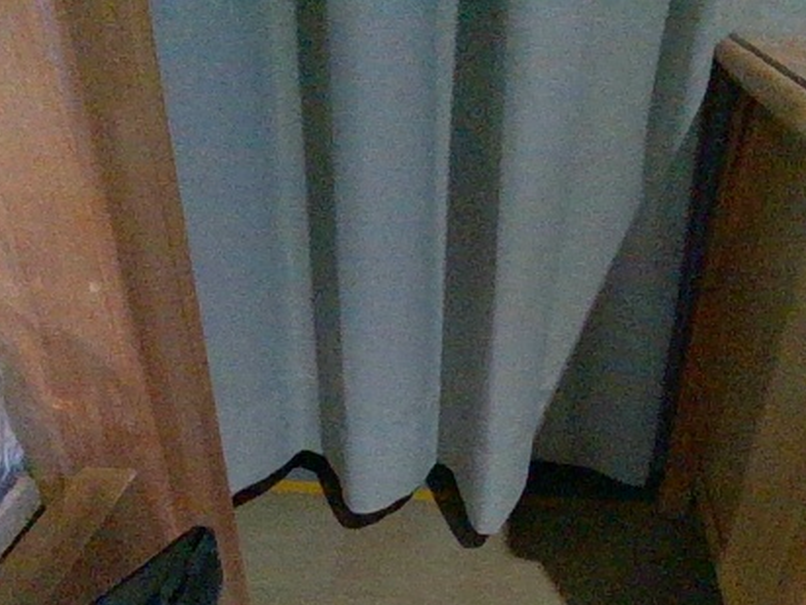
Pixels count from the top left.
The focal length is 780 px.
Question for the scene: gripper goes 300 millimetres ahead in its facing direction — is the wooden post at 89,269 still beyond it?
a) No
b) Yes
a
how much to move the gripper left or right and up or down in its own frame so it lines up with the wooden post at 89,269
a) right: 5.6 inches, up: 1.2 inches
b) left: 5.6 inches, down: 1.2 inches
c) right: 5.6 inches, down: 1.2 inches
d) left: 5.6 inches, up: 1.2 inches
b
